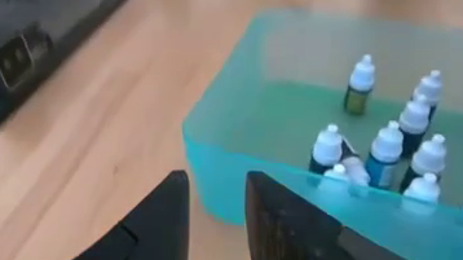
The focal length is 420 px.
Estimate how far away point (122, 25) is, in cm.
49.6
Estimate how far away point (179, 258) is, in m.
0.078
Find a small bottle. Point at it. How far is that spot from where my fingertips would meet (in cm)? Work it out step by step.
Where the fingertips would meet: pixel (221, 197), depth: about 10.9 cm
Small bottle: pixel (361, 79), depth: about 31.2 cm
Ahead = object depth - fingertip depth = 31.2 - 10.9 = 20.3 cm
Right of the fingertips: about 12.5 cm
Down from the fingertips: about -5.3 cm
Straight-line distance = sqrt(ahead^2 + right^2 + down^2) = sqrt(20.3^2 + 12.5^2 + (-5.3)^2) = 24.4 cm
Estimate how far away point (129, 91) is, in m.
0.389
